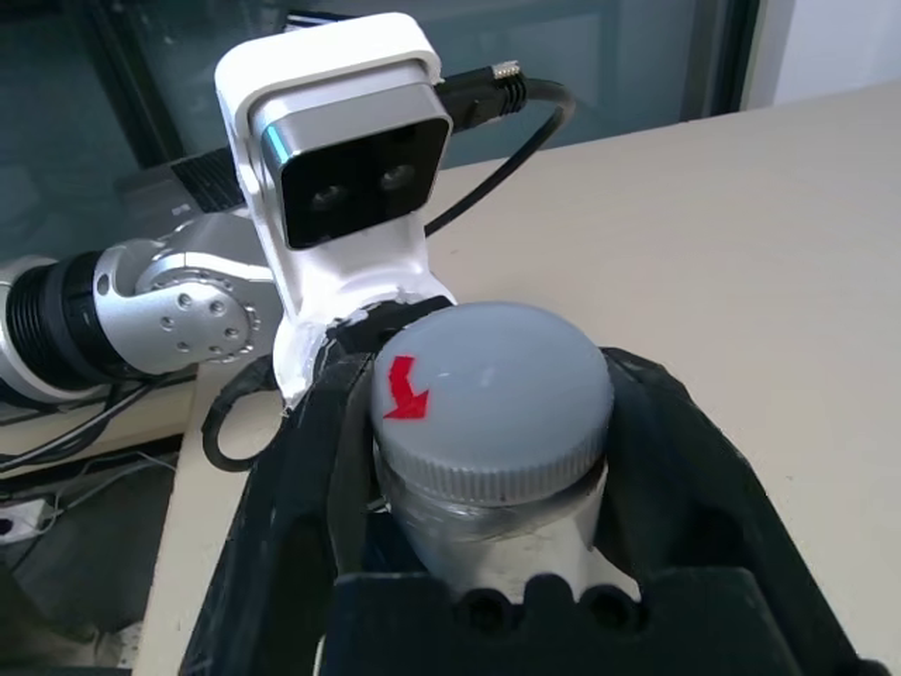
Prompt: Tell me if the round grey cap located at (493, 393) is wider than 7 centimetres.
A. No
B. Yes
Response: A

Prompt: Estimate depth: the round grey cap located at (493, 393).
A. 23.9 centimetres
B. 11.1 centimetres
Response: B

